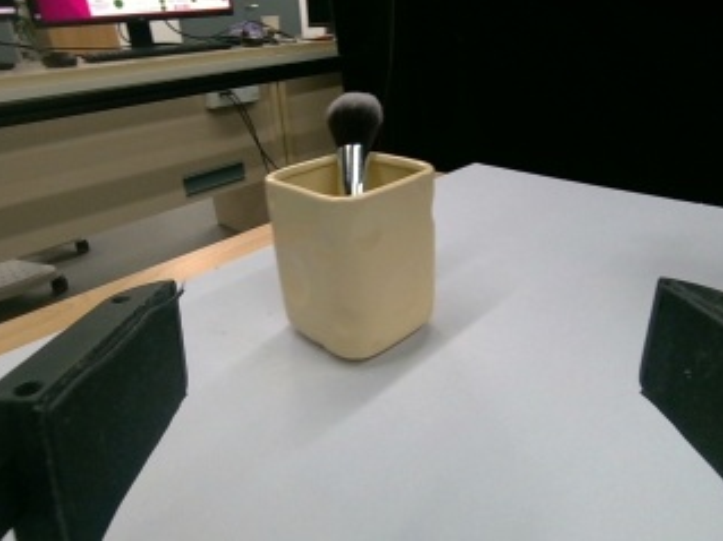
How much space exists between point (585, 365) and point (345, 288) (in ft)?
0.492

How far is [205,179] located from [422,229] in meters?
1.379

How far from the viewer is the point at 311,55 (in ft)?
4.465

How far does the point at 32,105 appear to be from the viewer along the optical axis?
0.918 meters

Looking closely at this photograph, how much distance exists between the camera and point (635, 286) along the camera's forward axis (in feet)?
1.200

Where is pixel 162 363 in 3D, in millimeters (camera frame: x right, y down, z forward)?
(-34, 16, 84)

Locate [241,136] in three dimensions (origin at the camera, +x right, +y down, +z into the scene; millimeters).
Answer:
(-382, -425, 1556)

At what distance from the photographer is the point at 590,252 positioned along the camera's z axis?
420mm

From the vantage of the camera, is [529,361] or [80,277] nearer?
[529,361]

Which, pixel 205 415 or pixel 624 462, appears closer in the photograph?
pixel 624 462

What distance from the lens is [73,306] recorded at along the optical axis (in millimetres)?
433

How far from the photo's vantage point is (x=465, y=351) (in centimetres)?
31.0

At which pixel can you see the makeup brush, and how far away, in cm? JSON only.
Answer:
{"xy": [352, 134], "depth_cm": 31.4}

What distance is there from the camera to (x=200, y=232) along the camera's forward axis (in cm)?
213.5

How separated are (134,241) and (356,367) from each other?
6.703ft

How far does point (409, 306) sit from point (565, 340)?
10.3 centimetres

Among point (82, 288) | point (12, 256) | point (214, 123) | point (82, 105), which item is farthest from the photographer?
point (82, 288)

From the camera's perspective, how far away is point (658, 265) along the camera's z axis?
15.38 inches
